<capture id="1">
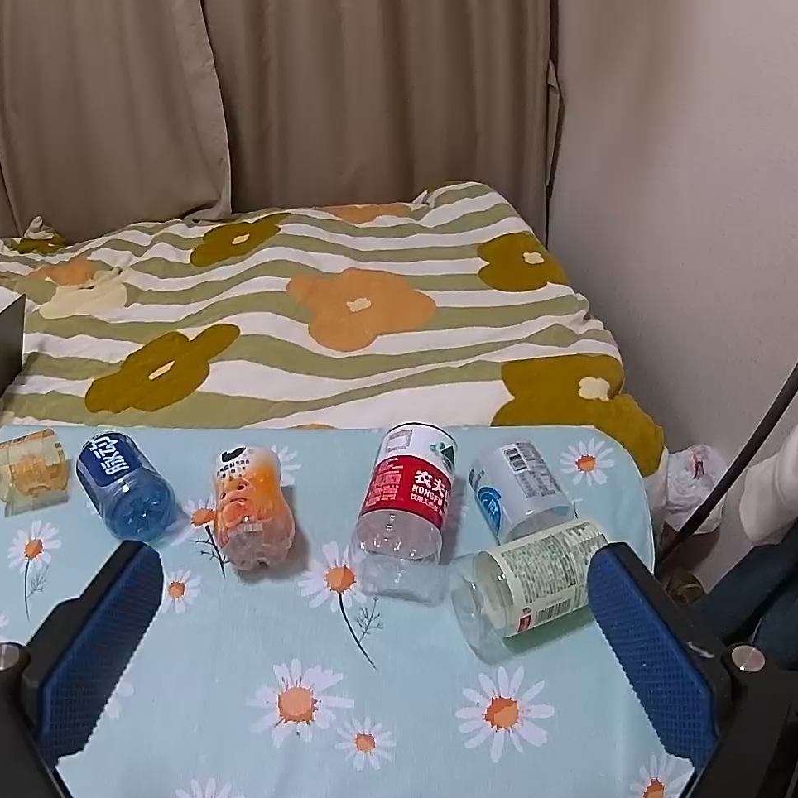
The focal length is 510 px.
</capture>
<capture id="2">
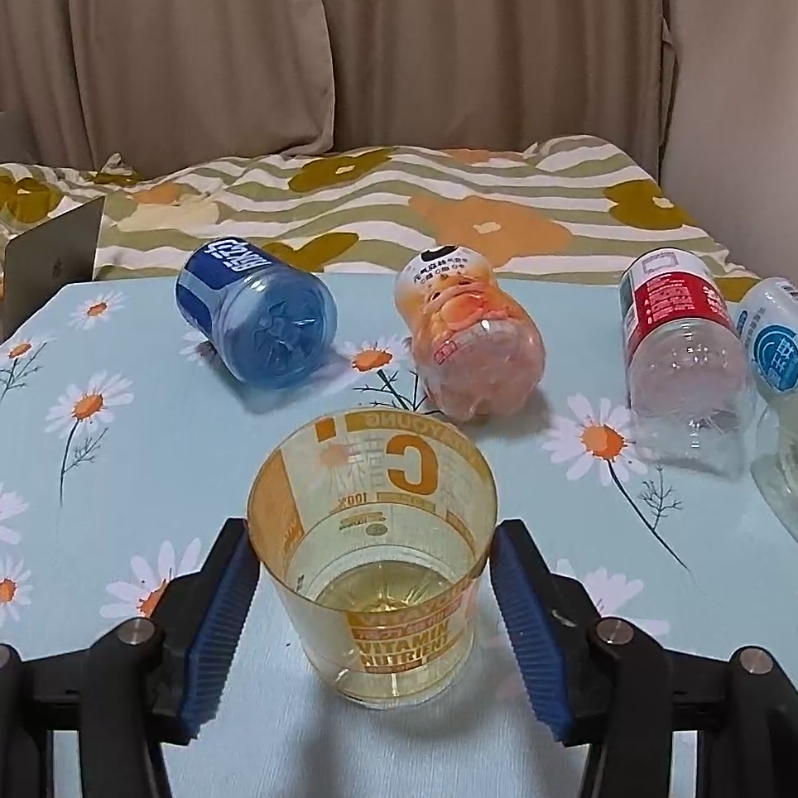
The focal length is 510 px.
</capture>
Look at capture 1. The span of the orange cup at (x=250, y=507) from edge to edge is 5.5 centimeters.
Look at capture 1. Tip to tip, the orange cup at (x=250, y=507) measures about 9.6 centimeters.
